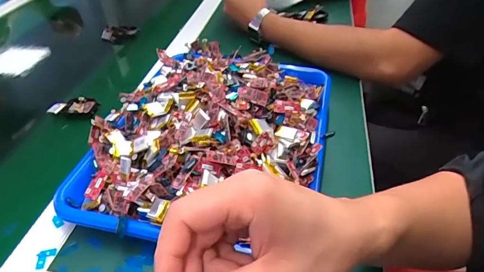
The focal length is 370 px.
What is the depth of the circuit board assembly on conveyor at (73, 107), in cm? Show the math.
Edge pixels: (50, 105), (98, 107)
True size ≈ 6.8 cm
Size in pixels = sqrt((98 - 50)^2 + (107 - 105)^2) = 48 px
Depth = focal length * true size / size in pixels = 370 * 6.8 / 48 = 52.4 cm
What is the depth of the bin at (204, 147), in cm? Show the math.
Edge pixels: (57, 189), (319, 189)
True size ≈ 31.5 cm
Size in pixels = 319 - 57 = 262 px
Depth = focal length * true size / size in pixels = 370 * 31.5 / 262 = 44.5 cm
